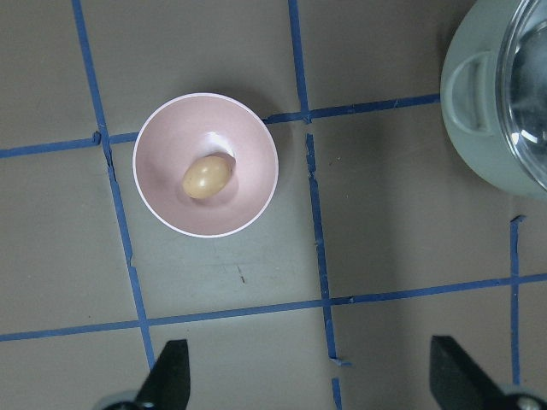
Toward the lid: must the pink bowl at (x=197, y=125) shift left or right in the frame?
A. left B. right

B

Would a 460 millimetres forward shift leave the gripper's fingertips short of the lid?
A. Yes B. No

B

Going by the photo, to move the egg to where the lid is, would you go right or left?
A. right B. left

A

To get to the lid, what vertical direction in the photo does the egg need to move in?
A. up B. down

A

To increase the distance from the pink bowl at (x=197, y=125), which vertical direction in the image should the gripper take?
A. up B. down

B

